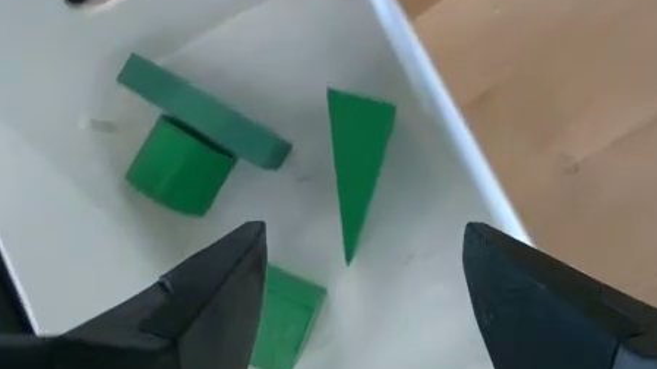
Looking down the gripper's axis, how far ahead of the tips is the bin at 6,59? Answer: The fingertips would draw level with the bin at 6,59 after a forward move of 6.1 centimeters.
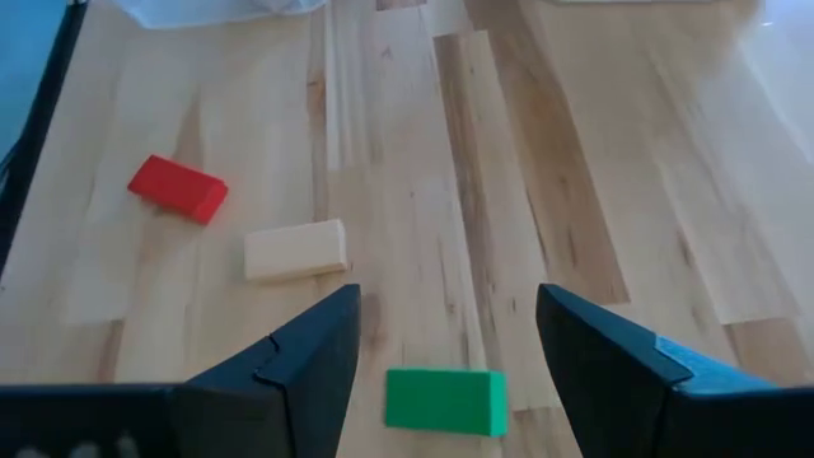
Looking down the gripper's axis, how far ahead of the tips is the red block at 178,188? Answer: The fingertips would draw level with the red block at 178,188 after a forward move of 17.5 centimeters.
